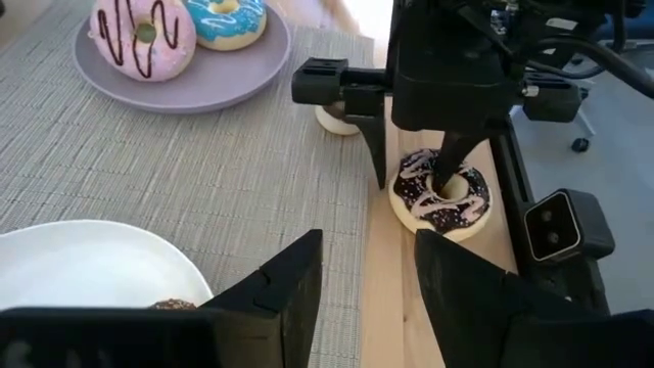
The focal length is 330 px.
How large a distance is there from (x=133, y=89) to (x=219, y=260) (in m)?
0.18

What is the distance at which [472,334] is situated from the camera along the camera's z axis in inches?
2.59

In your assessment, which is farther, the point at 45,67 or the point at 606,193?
the point at 606,193

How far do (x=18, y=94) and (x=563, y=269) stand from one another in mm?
465

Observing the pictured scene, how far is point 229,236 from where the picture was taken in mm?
241

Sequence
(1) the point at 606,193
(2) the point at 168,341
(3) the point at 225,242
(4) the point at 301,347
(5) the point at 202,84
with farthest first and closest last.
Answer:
(1) the point at 606,193 → (5) the point at 202,84 → (3) the point at 225,242 → (4) the point at 301,347 → (2) the point at 168,341

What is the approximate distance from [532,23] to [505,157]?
0.34m

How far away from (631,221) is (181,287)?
1.72 metres

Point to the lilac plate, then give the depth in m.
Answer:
[184,87], 0.310 m

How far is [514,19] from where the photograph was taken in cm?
52.9

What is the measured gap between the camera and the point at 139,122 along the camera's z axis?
0.29m

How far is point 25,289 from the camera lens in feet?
0.66

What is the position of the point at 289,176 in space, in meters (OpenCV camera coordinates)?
(-0.034, -0.010, 0.276)

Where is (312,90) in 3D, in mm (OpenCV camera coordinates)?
(-12, -65, 219)

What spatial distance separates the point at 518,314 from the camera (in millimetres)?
55

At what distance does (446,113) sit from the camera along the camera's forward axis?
168mm

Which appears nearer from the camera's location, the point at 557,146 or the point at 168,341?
the point at 168,341

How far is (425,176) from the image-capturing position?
0.840 ft
